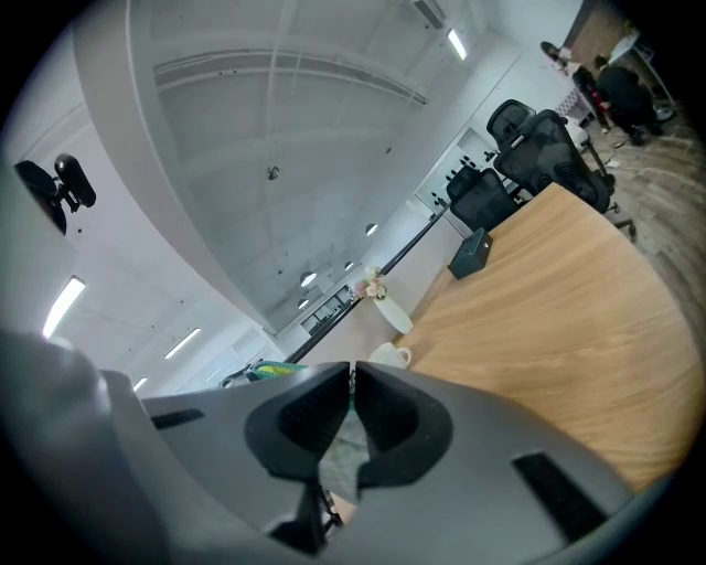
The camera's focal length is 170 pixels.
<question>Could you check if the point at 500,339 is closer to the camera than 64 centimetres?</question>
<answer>Yes</answer>
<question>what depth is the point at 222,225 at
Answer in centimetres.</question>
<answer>251.2 centimetres</answer>
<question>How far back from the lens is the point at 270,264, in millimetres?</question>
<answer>4411 millimetres</answer>
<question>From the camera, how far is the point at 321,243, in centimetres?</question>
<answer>540.2 centimetres</answer>
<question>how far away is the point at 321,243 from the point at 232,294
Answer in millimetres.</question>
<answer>3720 millimetres</answer>
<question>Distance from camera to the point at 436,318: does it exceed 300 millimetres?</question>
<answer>Yes</answer>
